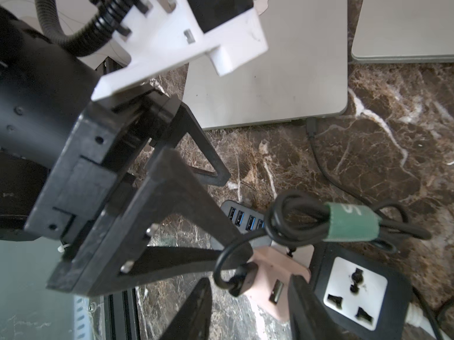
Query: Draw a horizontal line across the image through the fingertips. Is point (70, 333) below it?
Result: yes
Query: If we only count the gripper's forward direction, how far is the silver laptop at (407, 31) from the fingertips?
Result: ~14.9 cm
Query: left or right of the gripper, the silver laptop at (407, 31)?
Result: right
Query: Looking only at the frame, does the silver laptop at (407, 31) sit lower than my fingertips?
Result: no
